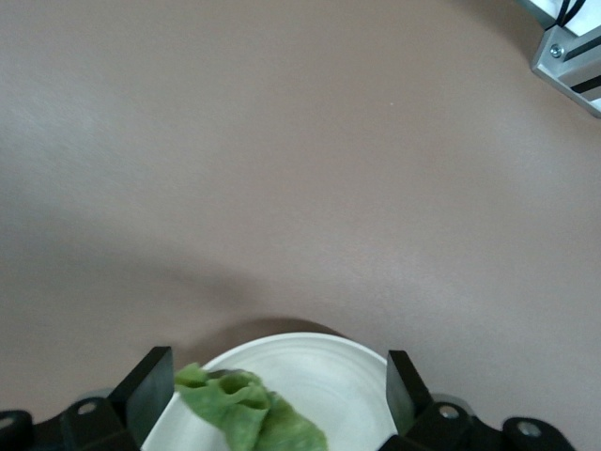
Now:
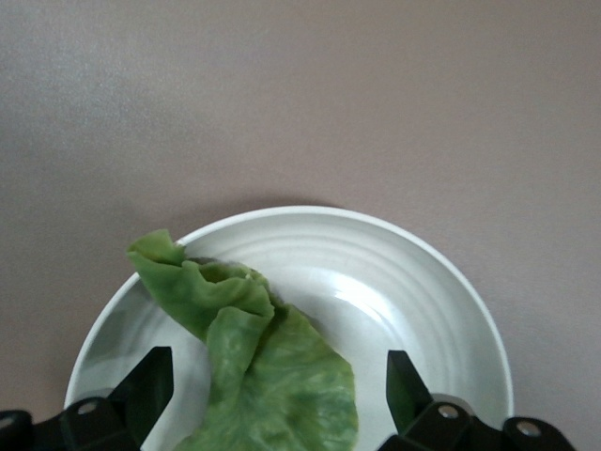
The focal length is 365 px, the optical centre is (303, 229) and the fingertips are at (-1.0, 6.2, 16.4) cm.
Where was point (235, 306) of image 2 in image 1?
[243, 404]
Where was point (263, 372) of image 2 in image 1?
[265, 446]
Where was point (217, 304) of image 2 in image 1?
[230, 404]
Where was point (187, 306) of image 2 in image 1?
[210, 409]
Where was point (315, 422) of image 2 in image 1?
out of view
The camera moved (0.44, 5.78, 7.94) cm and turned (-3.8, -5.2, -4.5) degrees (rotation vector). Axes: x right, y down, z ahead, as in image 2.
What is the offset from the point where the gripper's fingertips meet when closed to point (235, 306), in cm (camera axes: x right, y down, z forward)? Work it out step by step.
In image 1: (243, 404)
Lens distortion: small
With the camera's turn undone = (243, 404) rotated by (3.8, 5.2, 4.5) degrees = (266, 370)
Parallax in y = 370 - 306 = 64 px
Pixels from centre = 370 - 229 = 141 px
Depth = (focal length * move down - pixels from centre * move ahead) / parallax = (365 * 5.78 - 141 * 7.94) / 64 = (2109.7 - 1119.54) / 64 = 990.16 / 64 = 15.5 cm
Right of the camera = (x - centre x) * depth / focal length = (235 - 303) * 15.5 / 365 = -2.9 cm
Down from the camera = (y - centre y) * depth / focal length = (306 - 229) * 15.5 / 365 = 3.3 cm
Offset = (right, down, depth) - fingertips = (-2.9, 3.3, 15.5) - (-1.0, 6.2, 16.4) = (-1.9, -2.9, -0.9) cm
Between the fingers? no
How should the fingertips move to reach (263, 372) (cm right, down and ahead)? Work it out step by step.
In image 1: (265, 446)
Lens distortion: small
With the camera's turn undone = (265, 446) rotated by (3.8, 5.2, 4.5) degrees = (284, 411)
Parallax in y = 411 - 372 = 39 px
Pixels from centre = 411 - 229 = 182 px
Depth = (focal length * move down - pixels from centre * move ahead) / parallax = (365 * 5.78 - 182 * 7.94) / 39 = (2109.7 - 1445.08) / 39 = 664.62 / 39 = 17.0 cm
Right of the camera = (x - centre x) * depth / focal length = (263 - 303) * 17.0 / 365 = -1.9 cm
Down from the camera = (y - centre y) * depth / focal length = (372 - 229) * 17.0 / 365 = 6.7 cm
Offset = (right, down, depth) - fingertips = (-1.9, 6.7, 17.0) - (-1.0, 6.2, 16.4) = (-0.9, 0.5, 0.6) cm
Between the fingers? yes
